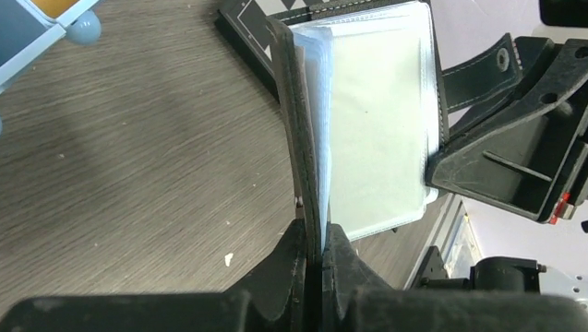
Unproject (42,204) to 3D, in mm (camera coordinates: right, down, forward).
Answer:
(-131, 20, 215)

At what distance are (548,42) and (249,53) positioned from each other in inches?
8.88

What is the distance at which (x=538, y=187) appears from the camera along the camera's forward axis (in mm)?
207

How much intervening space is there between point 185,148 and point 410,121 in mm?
175

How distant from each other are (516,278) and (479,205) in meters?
0.34

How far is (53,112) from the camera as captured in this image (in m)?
0.23

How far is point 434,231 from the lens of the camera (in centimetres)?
62.6

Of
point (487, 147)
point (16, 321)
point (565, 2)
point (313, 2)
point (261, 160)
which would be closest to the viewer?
point (16, 321)

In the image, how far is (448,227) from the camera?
0.68 m

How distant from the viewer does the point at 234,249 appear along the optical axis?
0.31 meters

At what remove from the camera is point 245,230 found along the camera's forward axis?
0.32 meters

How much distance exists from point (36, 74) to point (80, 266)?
0.355 feet

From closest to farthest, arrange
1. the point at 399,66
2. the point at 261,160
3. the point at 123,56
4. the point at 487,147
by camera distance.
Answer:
1. the point at 399,66
2. the point at 487,147
3. the point at 123,56
4. the point at 261,160

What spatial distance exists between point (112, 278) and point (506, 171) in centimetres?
22.9

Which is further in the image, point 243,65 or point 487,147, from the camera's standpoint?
point 243,65

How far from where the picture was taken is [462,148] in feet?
0.61

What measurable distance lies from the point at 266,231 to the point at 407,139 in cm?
18.8

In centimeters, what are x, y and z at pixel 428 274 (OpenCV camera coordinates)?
(19.3, 15.5, 55.3)

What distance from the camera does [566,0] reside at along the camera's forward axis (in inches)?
9.06

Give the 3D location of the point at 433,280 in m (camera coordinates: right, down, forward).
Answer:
(0.195, 0.161, 0.539)

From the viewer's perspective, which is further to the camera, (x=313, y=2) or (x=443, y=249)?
(x=443, y=249)

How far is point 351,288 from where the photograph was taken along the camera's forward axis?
8.3 centimetres

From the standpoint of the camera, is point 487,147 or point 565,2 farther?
point 565,2
